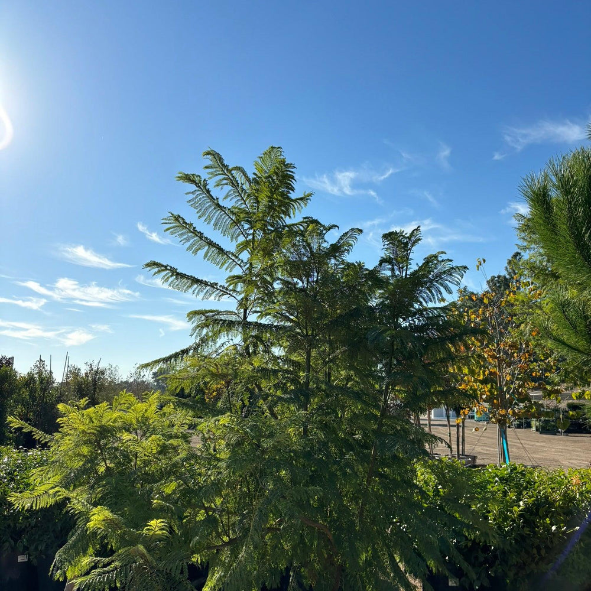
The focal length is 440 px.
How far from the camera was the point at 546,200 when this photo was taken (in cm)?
472

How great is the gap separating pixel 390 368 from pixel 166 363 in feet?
6.71

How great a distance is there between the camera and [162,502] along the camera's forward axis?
9.36 ft

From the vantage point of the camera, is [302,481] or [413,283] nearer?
[302,481]

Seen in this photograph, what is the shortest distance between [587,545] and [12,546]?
5993mm

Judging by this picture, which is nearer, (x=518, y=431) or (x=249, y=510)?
(x=249, y=510)

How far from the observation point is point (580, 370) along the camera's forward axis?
22.2 feet

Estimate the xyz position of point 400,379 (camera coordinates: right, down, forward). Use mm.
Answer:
(766, 612, 3164)

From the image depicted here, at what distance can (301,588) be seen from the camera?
422cm

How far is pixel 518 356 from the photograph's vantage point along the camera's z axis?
383 inches

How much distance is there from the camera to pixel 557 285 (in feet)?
20.8

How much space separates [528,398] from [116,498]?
9291 mm

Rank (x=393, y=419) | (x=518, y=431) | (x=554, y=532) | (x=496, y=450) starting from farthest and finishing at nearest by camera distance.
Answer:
(x=518, y=431) → (x=496, y=450) → (x=554, y=532) → (x=393, y=419)

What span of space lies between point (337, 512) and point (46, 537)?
12.2 feet

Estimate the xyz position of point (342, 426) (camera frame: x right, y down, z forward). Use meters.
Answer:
(0.36, 1.01, 3.35)

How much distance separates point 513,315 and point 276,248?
9032mm

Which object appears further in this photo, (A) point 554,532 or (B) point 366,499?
(A) point 554,532

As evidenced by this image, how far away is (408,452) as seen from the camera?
2977mm

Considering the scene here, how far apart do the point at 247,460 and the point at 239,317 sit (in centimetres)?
170

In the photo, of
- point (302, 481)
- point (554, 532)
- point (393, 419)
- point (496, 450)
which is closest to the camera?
point (302, 481)

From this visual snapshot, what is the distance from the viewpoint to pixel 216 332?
12.9 ft

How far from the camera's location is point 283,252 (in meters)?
3.75

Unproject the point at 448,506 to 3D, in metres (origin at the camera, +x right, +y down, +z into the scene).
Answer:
(1.24, 1.71, 3.53)
